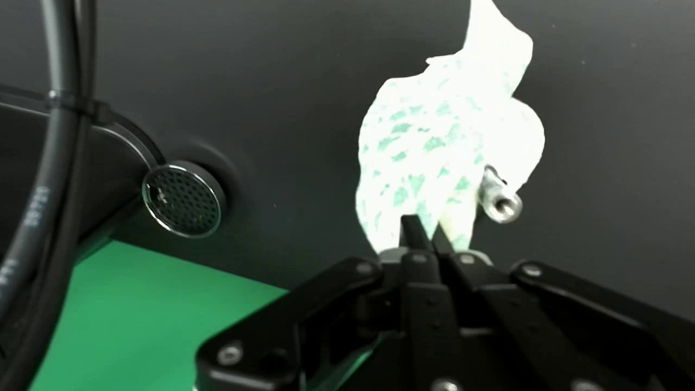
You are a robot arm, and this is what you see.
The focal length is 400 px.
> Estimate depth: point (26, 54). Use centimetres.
The depth is 40.7 cm.
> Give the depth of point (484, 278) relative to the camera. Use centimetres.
Around 11.7 cm.
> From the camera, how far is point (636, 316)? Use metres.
I'd say 0.100 m.
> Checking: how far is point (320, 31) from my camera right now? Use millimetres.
It's roughly 343 mm from the lens.
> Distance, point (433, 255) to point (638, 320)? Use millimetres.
It comes to 56 mm.
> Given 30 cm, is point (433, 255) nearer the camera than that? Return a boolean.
true
